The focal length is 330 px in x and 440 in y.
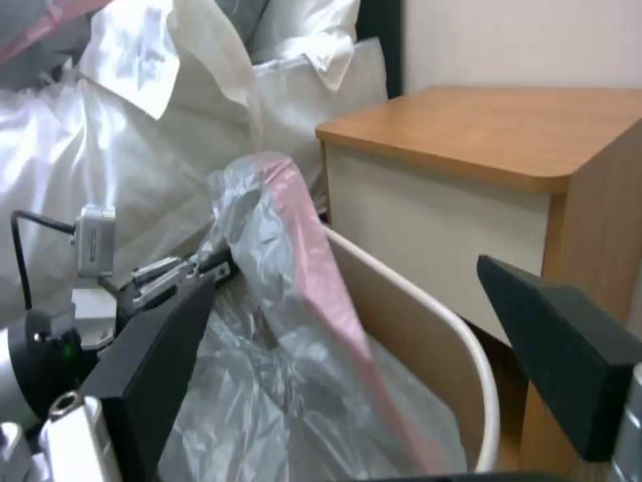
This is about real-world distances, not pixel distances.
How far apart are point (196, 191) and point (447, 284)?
1.233 feet

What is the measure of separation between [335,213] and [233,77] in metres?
0.254

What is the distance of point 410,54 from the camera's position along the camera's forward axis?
2.491ft

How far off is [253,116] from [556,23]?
0.496m

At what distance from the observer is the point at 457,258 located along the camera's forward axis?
402 mm

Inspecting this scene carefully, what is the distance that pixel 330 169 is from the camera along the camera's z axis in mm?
578

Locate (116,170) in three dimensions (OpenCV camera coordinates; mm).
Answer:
(-274, -72, 433)

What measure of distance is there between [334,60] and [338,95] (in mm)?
51

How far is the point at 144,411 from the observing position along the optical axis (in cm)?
7.9

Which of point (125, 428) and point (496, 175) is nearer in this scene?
point (125, 428)

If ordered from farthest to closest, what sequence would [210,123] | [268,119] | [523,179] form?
[268,119] → [210,123] → [523,179]

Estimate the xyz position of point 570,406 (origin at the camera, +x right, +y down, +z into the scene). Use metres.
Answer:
(0.062, 0.031, 0.080)

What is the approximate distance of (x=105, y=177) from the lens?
42.8cm

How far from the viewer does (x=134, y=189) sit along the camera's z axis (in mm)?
444

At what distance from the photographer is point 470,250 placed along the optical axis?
15.05 inches

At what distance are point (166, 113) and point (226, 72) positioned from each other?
99 millimetres

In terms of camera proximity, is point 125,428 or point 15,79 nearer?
point 125,428

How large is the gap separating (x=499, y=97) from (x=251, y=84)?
1.331ft

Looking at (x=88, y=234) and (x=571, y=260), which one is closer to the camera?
(x=88, y=234)

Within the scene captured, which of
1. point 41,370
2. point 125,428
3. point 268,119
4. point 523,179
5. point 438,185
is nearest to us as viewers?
point 125,428

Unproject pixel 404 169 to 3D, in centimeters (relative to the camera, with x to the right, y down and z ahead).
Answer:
(10.9, -7.3, 43.0)

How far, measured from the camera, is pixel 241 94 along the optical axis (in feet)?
1.470

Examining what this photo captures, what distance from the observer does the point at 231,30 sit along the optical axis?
44.3 cm
